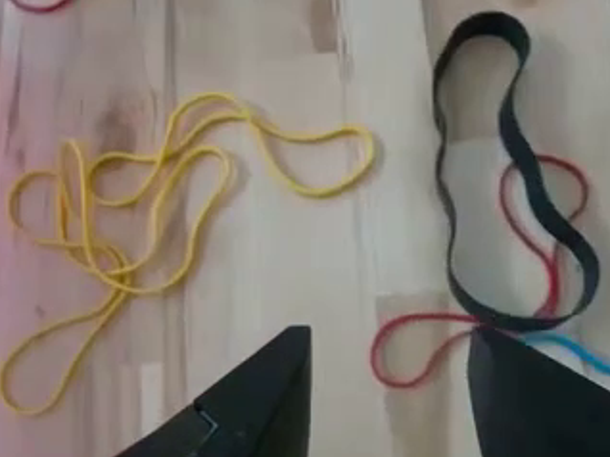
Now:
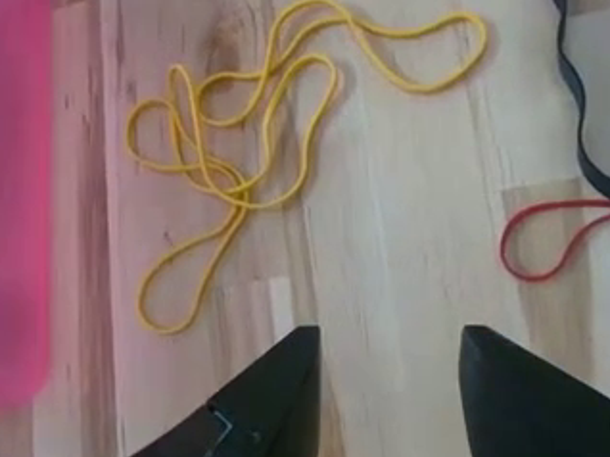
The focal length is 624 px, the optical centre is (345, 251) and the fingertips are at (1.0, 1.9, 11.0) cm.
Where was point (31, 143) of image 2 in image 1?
out of view
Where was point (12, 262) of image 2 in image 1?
out of view
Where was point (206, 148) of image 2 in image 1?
[92, 227]
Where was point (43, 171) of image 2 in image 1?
out of view
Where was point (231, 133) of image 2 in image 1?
[119, 214]
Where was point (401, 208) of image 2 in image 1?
[281, 305]
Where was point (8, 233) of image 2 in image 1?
out of view
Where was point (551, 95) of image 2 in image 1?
[427, 212]
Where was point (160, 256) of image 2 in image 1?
[29, 332]
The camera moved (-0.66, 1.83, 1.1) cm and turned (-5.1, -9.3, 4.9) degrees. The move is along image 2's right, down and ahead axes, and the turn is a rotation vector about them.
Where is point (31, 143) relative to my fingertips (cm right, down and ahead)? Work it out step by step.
In image 1: out of view, so can't triangulate
Depth ≈ 30.3 cm
Right of the camera ≈ -15.4 cm
Down from the camera ≈ -5.3 cm
From the fingertips = (right, down, depth) - fingertips = (-15.4, -5.3, 30.3) - (1.0, 1.9, 11.0) = (-16.4, -7.2, 19.3) cm
If I closed now, would that point be between the fingertips? no
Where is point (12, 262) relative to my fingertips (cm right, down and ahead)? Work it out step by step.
In image 1: out of view, so can't triangulate
Depth ≈ 27.5 cm
Right of the camera = (x - centre x) · depth / focal length = (12 - 345) · 27.5 / 624 = -14.7 cm
Down from the camera = (y - centre y) · depth / focal length = (262 - 251) · 27.5 / 624 = 0.5 cm
From the fingertips = (right, down, depth) - fingertips = (-14.7, 0.5, 27.5) - (1.0, 1.9, 11.0) = (-15.7, -1.4, 16.5) cm
If I closed now, would that point be between the fingertips? no
